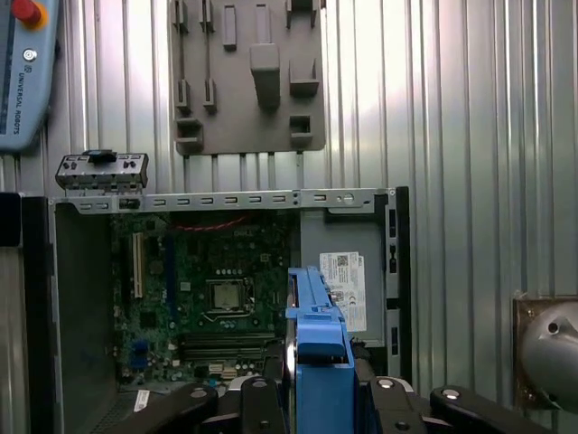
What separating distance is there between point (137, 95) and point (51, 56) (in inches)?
4.43

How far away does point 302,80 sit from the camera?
0.455 meters

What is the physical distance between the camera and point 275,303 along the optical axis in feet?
1.605

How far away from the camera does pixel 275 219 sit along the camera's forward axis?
485mm

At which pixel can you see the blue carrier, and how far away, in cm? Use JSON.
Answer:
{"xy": [316, 330], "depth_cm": 13.4}

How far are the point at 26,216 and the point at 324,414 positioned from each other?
33.4 cm

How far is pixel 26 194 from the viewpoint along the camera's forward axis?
1.630 feet

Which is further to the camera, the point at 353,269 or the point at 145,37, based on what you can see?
the point at 145,37

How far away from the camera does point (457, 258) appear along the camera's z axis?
0.505 m

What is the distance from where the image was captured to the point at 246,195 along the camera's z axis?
32.9 cm

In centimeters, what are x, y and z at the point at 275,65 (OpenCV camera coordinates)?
(-1.3, -15.5, 35.4)

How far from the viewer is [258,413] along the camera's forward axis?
0.092 meters

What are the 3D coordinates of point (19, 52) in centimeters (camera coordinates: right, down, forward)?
(-34.8, -21.8, 45.7)

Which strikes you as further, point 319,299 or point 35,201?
point 35,201

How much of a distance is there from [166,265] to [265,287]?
13.6 cm

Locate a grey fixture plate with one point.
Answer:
(248,73)

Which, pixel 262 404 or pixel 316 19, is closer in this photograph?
pixel 262 404

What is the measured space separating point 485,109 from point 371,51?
181mm

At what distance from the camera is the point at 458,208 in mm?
504
